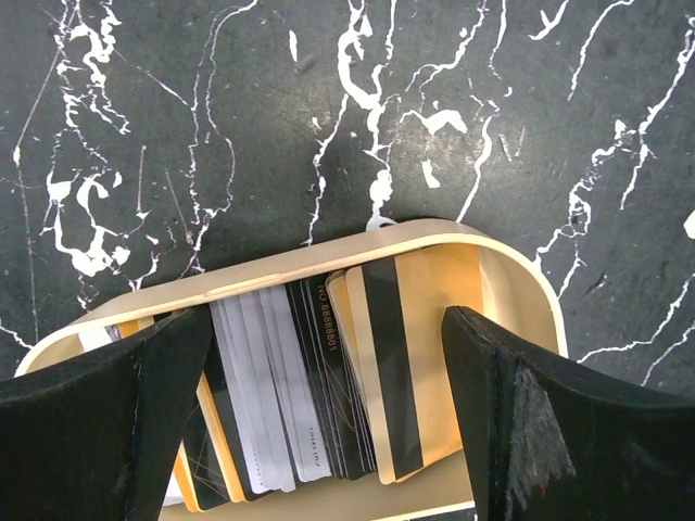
<question>How far would I have to move to get from the tan tray located at 305,272 to point 282,360 in a straight line, in cm?</question>
<answer>Somewhere around 3.9 centimetres.</answer>
<question>Is it the tan tray located at 305,272 or point 534,198 that's closer to the camera?</question>
<answer>The tan tray located at 305,272, it seems.</answer>
<question>In this image, which is closer: point 247,293 or point 605,280?</question>
<answer>Closer: point 247,293</answer>
<question>What's the distance to point 133,351 from the camera position, in cm?</question>
<answer>Roughly 9.6 centimetres from the viewpoint.</answer>
<question>What distance separates point 335,407 from the camera, in cm?</question>
<answer>Approximately 15.5 centimetres.</answer>
<question>Would you say point 415,478 sits under 9 centimetres away from the camera? True or false?</question>
<answer>False</answer>
